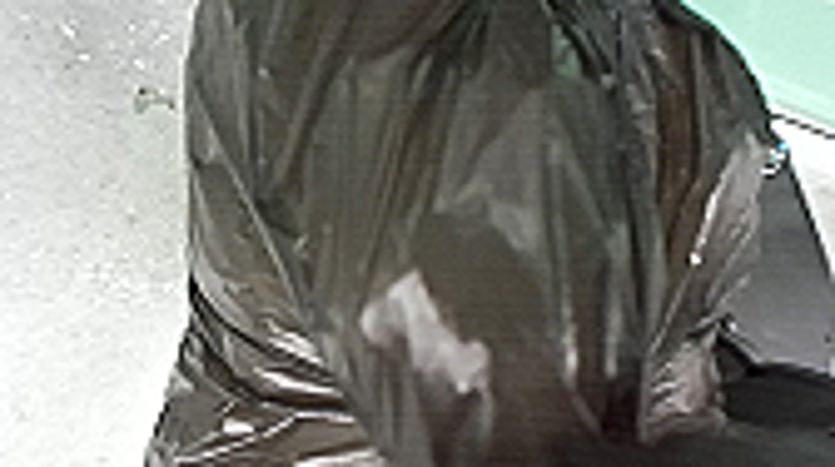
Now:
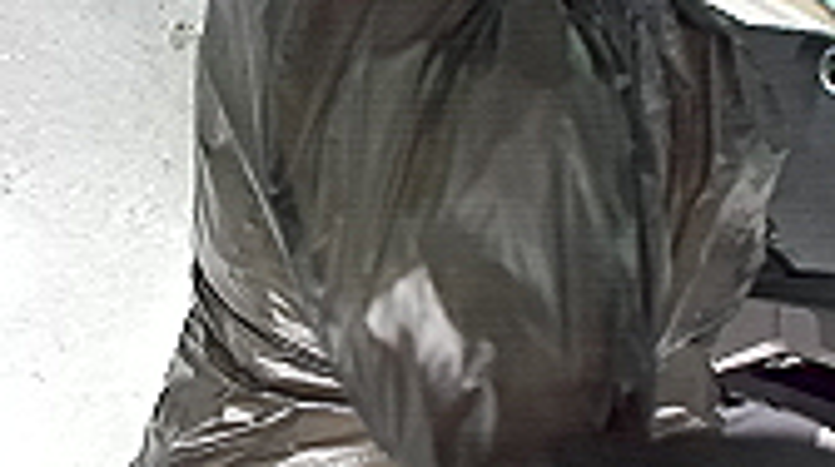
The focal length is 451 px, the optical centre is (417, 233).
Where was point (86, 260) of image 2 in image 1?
[50, 322]
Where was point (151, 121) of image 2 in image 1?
[115, 180]
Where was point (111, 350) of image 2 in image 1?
[75, 413]
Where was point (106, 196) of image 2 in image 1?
[71, 256]
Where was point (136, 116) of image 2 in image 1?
[100, 176]
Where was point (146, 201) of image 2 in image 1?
[111, 257]
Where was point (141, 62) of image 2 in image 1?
[105, 125]
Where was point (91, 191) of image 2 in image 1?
[55, 252]
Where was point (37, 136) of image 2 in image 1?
[2, 202]
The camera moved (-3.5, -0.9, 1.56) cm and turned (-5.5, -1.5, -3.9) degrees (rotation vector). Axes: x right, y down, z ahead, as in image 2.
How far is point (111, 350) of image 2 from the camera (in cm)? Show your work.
Match in image 1: (75, 413)
Lens distortion: small
Without the rotation = (75, 413) rotated by (5.5, 1.5, 3.9) degrees = (94, 340)
Parallax in x = 94 - 111 = -17 px
Pixels from centre = 94 - 417 = -323 px
Depth = (focal length * move right - pixels from centre * move ahead) / parallax = (451 * (-3.5) - (-323) * 1.56) / (-17) = (-1578.5 - (-503.88)) / (-17) = -1074.62 / (-17) = 63.2 cm
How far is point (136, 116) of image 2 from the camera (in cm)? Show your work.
Match in image 1: (100, 176)
Lens distortion: small
Without the rotation = (100, 176) rotated by (5.5, 1.5, 3.9) degrees = (118, 112)
Parallax in x = 118 - 136 = -18 px
Pixels from centre = 118 - 417 = -299 px
Depth = (focal length * move right - pixels from centre * move ahead) / parallax = (451 * (-3.5) - (-299) * 1.56) / (-18) = (-1578.5 - (-466.44)) / (-18) = -1112.06 / (-18) = 61.8 cm
